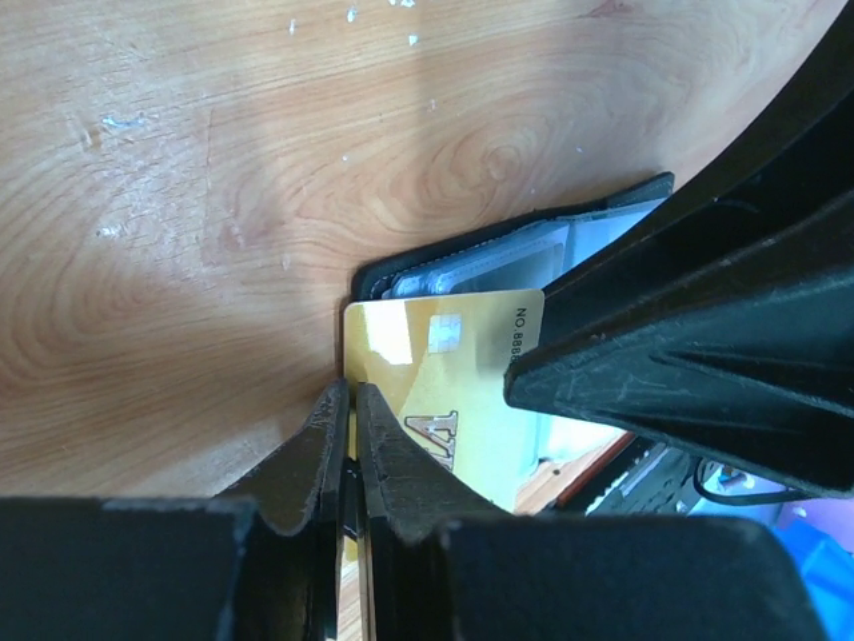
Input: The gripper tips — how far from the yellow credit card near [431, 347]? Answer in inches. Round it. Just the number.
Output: 1
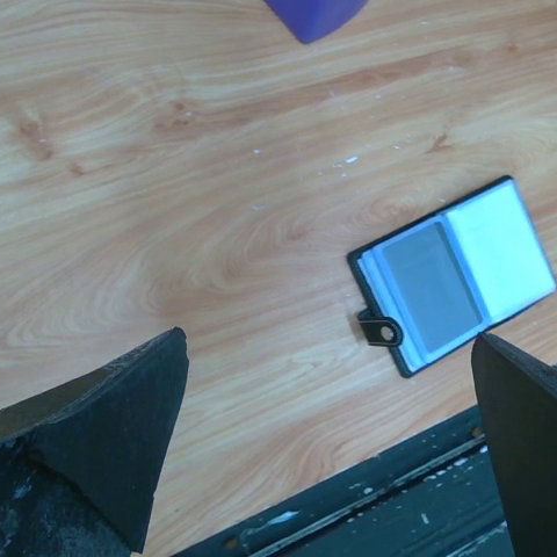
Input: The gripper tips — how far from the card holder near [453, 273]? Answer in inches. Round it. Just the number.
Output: 10
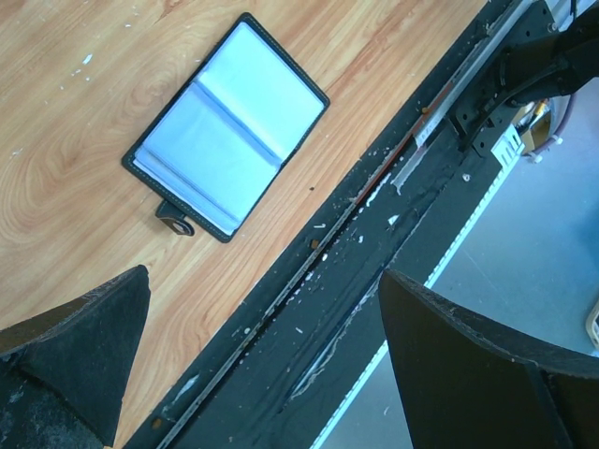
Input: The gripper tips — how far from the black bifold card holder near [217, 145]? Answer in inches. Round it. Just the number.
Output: 7
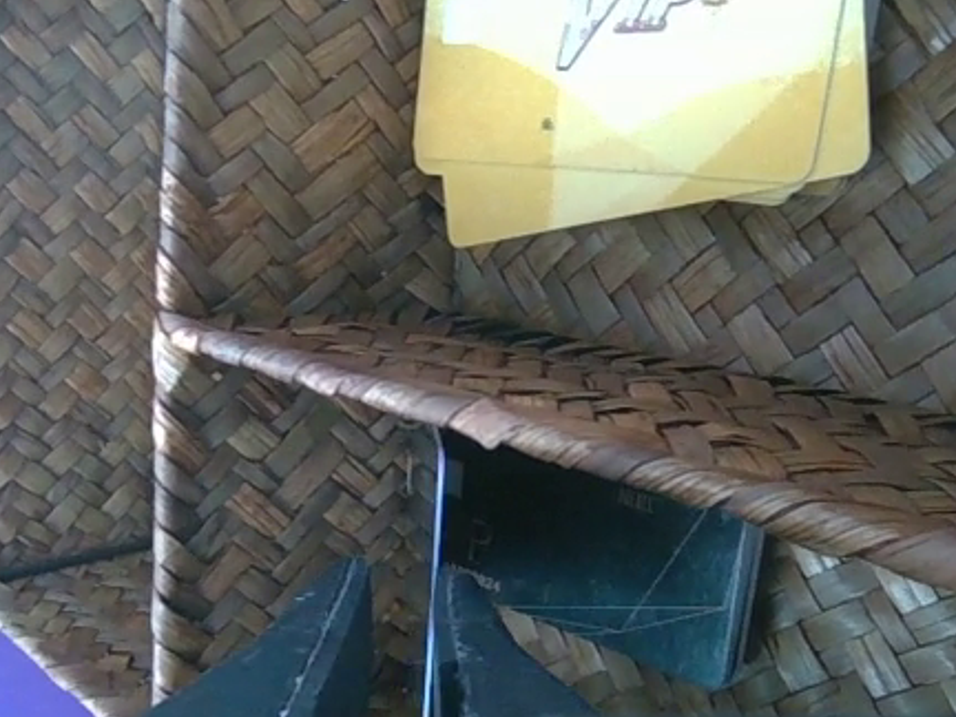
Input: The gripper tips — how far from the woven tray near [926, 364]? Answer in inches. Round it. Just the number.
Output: 4
